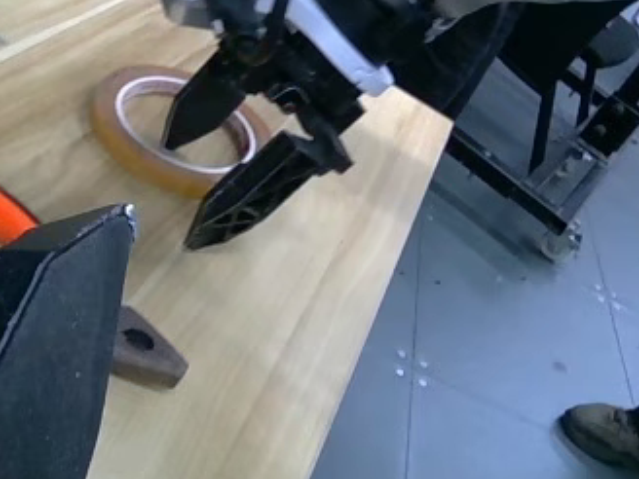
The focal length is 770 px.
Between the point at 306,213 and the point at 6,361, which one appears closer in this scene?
the point at 6,361

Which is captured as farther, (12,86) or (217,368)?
(12,86)

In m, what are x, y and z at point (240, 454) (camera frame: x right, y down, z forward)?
(-0.029, 0.079, 0.286)

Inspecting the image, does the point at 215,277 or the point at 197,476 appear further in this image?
the point at 215,277

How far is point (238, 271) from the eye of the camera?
1.163ft

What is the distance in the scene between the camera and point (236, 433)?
0.29 metres

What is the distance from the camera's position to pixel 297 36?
31.4 cm

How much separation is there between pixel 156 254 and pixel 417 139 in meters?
0.25

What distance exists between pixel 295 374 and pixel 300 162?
0.09 meters

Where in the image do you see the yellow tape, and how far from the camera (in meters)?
(117,137), 0.372 meters

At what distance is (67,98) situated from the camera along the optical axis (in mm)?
393

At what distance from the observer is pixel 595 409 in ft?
4.33

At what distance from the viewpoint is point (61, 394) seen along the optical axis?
0.262 feet

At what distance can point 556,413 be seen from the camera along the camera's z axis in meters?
1.33

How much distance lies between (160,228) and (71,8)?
0.610 ft

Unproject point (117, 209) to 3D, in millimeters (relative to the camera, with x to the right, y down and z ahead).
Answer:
(-27, -4, 102)

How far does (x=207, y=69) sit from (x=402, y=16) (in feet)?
0.30

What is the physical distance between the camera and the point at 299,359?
333 millimetres
